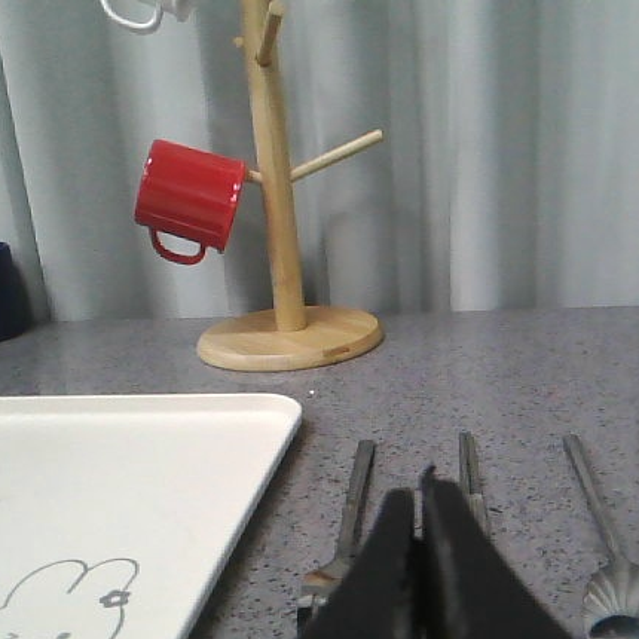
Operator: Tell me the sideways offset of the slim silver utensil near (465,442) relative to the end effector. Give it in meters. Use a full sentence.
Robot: The left/right displacement of the slim silver utensil near (465,442) relative to the tool tip is 0.027m right.
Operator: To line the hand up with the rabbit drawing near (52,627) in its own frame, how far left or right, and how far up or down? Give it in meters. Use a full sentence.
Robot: The sideways and vertical offset from the gripper's axis to the rabbit drawing near (52,627) is 0.137m left and 0.126m down.
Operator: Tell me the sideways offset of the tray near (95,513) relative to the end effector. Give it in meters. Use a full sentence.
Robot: The left/right displacement of the tray near (95,513) relative to the tool tip is 0.155m left.
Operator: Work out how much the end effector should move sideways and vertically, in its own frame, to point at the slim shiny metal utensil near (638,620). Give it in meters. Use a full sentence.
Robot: To center the slim shiny metal utensil near (638,620) on the tool axis, the gripper moves 0.075m right and 0.109m down.
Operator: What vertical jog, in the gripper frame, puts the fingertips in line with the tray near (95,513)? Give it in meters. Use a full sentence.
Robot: The gripper's vertical error to the tray near (95,513), expressed in its own frame, is 0.132m down.
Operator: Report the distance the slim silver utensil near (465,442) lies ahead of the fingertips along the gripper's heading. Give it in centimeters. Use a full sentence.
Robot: Looking down the gripper's axis, the fingertips are behind the slim silver utensil near (465,442) by 26.8cm.
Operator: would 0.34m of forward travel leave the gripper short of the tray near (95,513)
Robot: Nope
